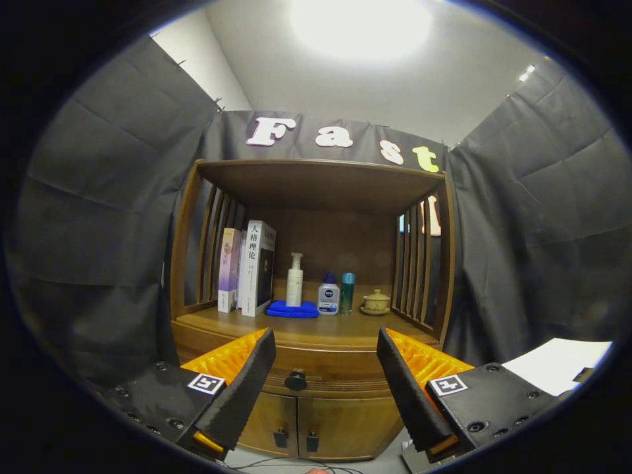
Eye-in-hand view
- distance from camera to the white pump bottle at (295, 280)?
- 59.1 centimeters
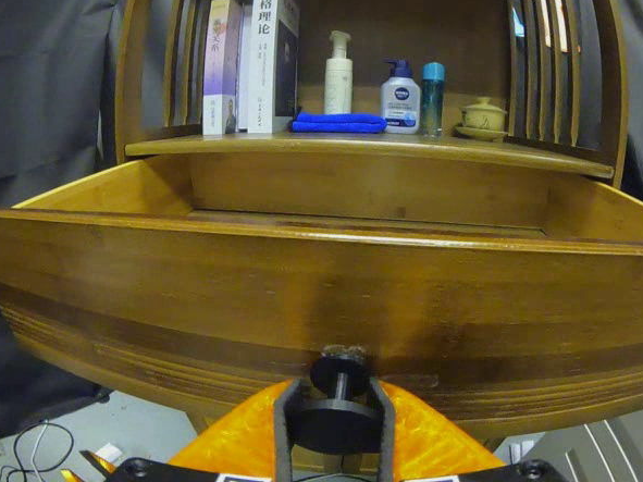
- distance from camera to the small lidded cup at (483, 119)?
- 50.4 centimeters
